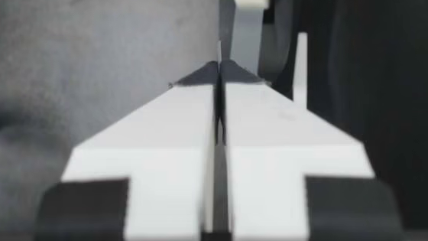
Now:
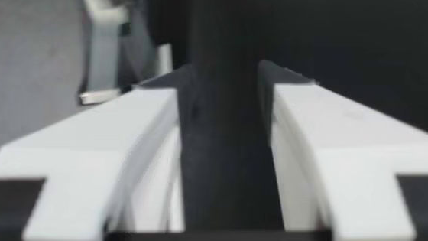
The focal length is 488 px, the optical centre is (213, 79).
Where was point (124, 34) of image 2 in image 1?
[268, 22]
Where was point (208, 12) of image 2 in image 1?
[358, 4]
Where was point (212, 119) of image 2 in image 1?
[346, 124]
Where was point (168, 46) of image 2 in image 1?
[304, 36]
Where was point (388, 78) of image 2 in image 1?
out of view
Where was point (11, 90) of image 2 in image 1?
[135, 57]
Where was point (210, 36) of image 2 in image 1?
[357, 31]
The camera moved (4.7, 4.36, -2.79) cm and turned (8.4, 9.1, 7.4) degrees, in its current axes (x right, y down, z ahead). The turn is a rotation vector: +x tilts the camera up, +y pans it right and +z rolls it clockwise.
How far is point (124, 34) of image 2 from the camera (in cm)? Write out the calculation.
In image 1: (268, 22)
Lens distortion: small
Without the rotation = (268, 22) rotated by (-8.4, -9.1, -7.4) degrees = (187, 92)
Shift in x = 187 − 124 = 63 px
Pixels from centre = 187 − 213 = -26 px
Depth = (focal length × move right − pixels from centre × move ahead) ÷ shift = (488 × 4.7 − (-26) × (-2.79)) ÷ 63 = (2293.6 − 72.54) ÷ 63 = 2221.06 ÷ 63 = 35.3 cm
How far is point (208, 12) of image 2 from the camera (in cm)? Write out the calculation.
In image 1: (358, 4)
Lens distortion: small
Without the rotation = (358, 4) rotated by (-8.4, -9.1, -7.4) degrees = (270, 65)
Shift in x = 270 − 208 = 62 px
Pixels from centre = 270 − 213 = 57 px
Depth = (focal length × move right − pixels from centre × move ahead) ÷ shift = (488 × 4.7 − 57 × (-2.79)) ÷ 62 = (2293.6 − (-159.03)) ÷ 62 = 2452.63 ÷ 62 = 39.6 cm
